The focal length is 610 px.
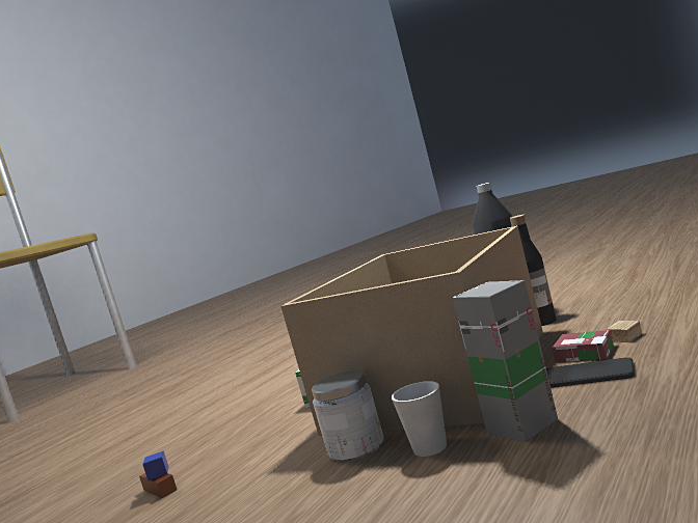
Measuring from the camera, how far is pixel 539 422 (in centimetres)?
76.9

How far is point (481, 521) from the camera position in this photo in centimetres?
61.5

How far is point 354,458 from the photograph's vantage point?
846 mm

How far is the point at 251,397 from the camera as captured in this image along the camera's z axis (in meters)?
1.308

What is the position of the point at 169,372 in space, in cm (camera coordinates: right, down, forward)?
(-52.4, 32.5, 182.5)

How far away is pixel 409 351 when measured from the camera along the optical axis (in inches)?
34.39

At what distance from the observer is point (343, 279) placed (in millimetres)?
1123

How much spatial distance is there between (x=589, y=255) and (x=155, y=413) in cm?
128.7

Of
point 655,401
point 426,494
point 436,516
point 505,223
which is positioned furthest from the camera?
point 505,223

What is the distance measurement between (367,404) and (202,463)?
0.334 m

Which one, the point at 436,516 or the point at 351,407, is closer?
the point at 436,516

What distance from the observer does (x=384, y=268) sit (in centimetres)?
128.2

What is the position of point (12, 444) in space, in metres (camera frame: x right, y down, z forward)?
(-0.788, 0.431, 1.491)

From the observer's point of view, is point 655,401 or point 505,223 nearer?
point 655,401

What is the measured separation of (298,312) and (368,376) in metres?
0.146

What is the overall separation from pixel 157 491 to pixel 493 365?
0.536 metres

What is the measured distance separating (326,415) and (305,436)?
0.558ft

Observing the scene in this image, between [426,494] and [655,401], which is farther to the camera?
[655,401]

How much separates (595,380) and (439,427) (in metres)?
0.258

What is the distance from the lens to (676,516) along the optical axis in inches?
20.87

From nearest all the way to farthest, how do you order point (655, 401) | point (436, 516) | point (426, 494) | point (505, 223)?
1. point (436, 516)
2. point (426, 494)
3. point (655, 401)
4. point (505, 223)

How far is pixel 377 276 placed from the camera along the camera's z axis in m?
1.246

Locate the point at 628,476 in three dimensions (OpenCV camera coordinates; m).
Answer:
(0.292, 0.225, 0.612)
